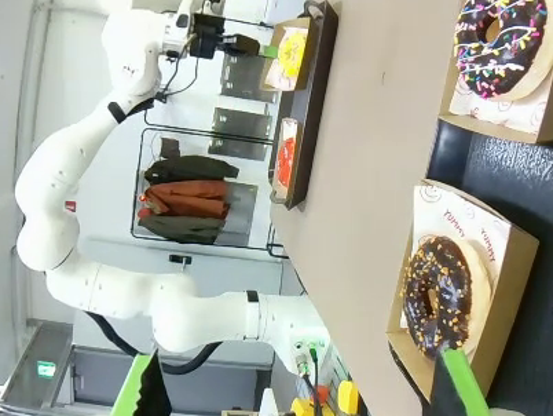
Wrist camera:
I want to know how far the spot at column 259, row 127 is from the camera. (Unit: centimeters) 402.2
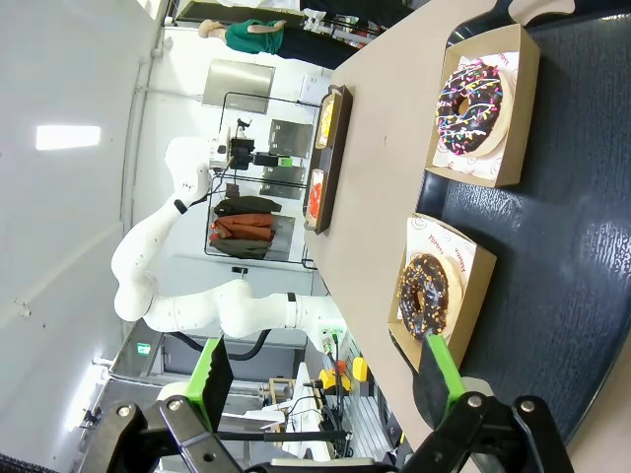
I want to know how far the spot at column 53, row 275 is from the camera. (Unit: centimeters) 222.3
